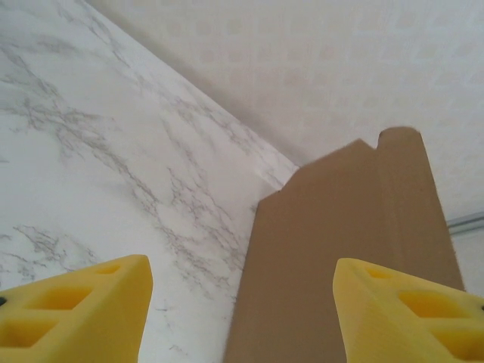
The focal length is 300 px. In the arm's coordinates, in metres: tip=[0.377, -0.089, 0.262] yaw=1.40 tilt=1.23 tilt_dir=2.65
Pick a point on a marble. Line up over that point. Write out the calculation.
Marble: pixel (123, 162)
Spot straight below the gripper: (49, 332)
Error right in the picture ≈ 0.018 m
Error up in the picture ≈ 0.189 m
Picture right, in the arm's axes = (cos(yaw), sin(yaw)) = (cos(1.40), sin(1.40)) = (0.170, 0.985)
Picture up, in the arm's axes = (-sin(yaw), cos(yaw)) = (-0.985, 0.170)
Move = error right × picture right + error up × picture up = 0.018 × (0.170, 0.985) + 0.189 × (-0.985, 0.170) = (-0.183, 0.050) m
Goal = tip + move = (0.377, -0.089) + (-0.183, 0.050) = (0.194, -0.039) m
Length of the move = √((-0.183)² + 0.050²) = 0.190 m
Already lined up (within 0.02 m)? 0.190 ≥ 0.02, so no
